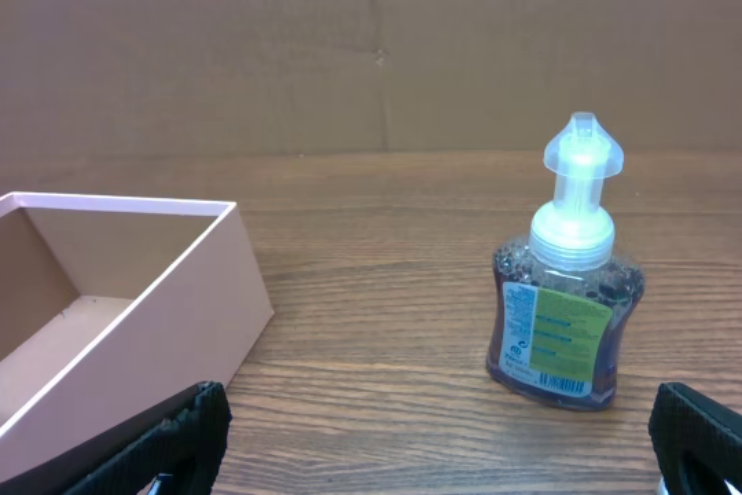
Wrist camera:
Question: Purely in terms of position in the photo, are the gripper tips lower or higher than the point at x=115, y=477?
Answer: higher

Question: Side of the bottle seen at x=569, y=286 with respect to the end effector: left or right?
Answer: right

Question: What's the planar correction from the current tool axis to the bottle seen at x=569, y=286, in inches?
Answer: right 2.7 / down 1.7

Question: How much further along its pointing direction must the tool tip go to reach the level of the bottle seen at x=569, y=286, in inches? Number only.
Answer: 5.1

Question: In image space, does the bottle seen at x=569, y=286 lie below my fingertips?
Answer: no

